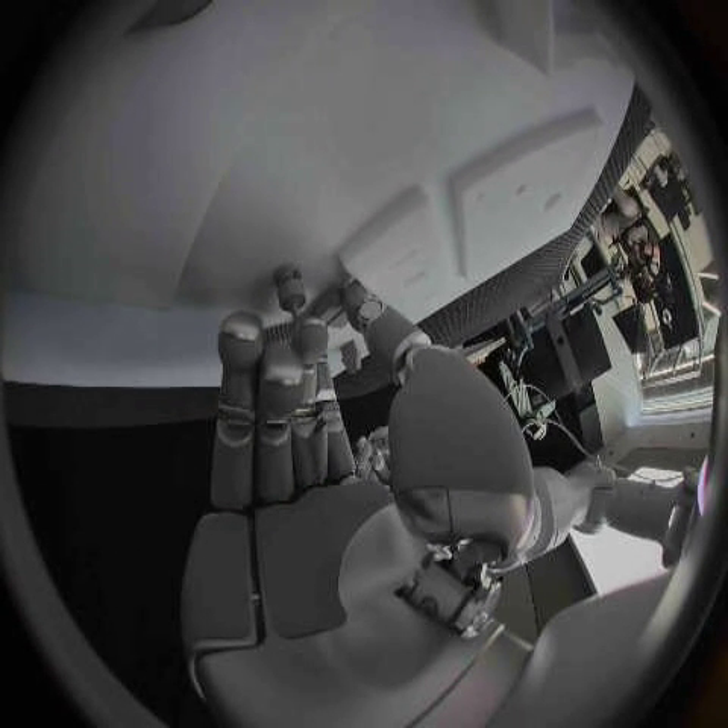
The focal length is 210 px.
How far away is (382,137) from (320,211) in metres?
0.034

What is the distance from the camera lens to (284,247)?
8.3 centimetres

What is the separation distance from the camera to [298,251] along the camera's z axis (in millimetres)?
88

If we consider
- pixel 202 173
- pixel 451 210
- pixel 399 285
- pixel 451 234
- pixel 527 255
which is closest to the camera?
pixel 202 173

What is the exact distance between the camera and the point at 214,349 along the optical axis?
0.125 meters

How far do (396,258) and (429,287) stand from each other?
62 millimetres

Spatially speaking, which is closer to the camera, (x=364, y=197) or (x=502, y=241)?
(x=364, y=197)

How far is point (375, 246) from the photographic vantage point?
93 mm

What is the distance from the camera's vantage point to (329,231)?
8.5cm

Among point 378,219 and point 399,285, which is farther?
point 399,285

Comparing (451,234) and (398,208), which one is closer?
(398,208)

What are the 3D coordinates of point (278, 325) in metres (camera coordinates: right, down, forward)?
(-0.056, -0.021, 0.134)

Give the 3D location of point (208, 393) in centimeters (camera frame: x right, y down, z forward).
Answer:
(-16.4, 2.6, 18.7)

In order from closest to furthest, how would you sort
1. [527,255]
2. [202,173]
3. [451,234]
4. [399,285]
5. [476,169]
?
[202,173] → [476,169] → [451,234] → [399,285] → [527,255]

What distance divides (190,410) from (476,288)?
0.388 meters

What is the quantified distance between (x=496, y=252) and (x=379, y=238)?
13.0cm

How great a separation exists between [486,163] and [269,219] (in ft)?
0.326

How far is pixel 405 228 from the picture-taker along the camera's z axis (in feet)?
0.290

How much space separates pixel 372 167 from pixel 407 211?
24 mm

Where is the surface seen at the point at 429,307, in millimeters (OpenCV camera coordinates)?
(80, -51, 217)

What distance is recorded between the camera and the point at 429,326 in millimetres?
297

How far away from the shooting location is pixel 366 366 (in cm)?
35.6

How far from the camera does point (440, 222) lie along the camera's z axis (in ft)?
0.332
